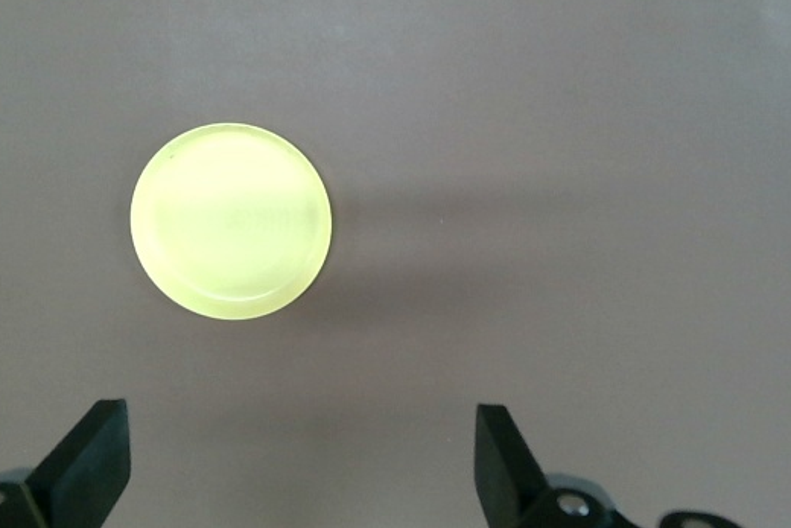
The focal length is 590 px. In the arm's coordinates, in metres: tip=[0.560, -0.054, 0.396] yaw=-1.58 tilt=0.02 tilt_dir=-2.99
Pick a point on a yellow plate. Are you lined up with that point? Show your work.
Yellow plate: at (231, 213)
Where the gripper would land: (328, 207)
Offset right in the image ≈ -0.092 m
Offset up in the image ≈ -0.005 m
Image right, in the arm's axes = (cos(yaw), sin(yaw)) = (cos(-1.58), sin(-1.58)) = (-0.009, -1.000)
Image up, in the arm's axes = (-sin(yaw), cos(yaw)) = (1.000, -0.009)
Move = offset right · image right + offset up · image up = -0.092 · (-0.009, -1.000) + (-0.005) · (1.000, -0.009) = (-0.004, 0.092) m
Goal = tip + move = (0.560, -0.054) + (-0.004, 0.092) = (0.556, 0.038) m
Length of the move = √((-0.004)² + 0.092²) = 0.092 m
Lined up (within 0.02 m)? 0.092 ≥ 0.02, so no
